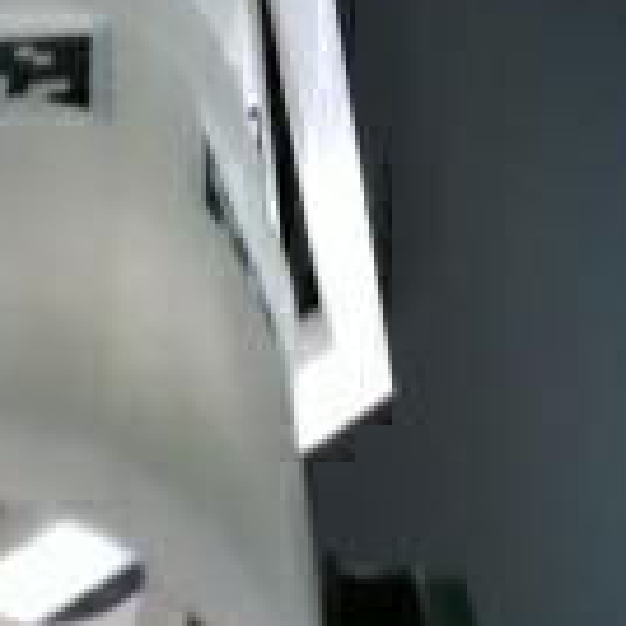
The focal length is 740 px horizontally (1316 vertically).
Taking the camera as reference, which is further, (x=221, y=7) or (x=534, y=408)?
(x=534, y=408)

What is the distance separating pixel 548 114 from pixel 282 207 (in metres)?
0.12

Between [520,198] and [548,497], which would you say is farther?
[548,497]

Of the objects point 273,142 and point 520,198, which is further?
point 520,198

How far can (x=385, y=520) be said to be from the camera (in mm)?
353

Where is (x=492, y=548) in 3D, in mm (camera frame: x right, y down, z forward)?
(86, 63, 369)

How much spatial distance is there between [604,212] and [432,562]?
12.1 cm

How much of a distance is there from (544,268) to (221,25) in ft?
0.54

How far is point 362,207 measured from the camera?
11.43 inches

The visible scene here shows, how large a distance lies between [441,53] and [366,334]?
7.7 centimetres

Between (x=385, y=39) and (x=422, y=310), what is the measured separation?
72mm

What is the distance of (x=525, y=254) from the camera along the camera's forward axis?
0.34 metres

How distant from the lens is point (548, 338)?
356mm

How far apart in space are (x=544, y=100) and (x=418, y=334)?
0.08 meters

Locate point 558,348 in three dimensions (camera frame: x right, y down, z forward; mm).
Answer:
(114, 9, 358)

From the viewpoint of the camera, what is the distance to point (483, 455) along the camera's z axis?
35.9 centimetres

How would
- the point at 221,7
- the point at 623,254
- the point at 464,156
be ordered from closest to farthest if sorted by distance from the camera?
the point at 221,7 → the point at 464,156 → the point at 623,254

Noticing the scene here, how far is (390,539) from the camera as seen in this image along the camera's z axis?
35.6 centimetres

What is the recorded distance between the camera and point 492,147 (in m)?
0.33

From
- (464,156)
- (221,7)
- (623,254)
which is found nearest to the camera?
(221,7)

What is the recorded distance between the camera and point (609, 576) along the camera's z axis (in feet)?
1.27

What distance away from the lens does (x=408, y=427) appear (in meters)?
0.35

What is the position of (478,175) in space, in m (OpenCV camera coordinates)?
(0.073, -0.035, 0.333)
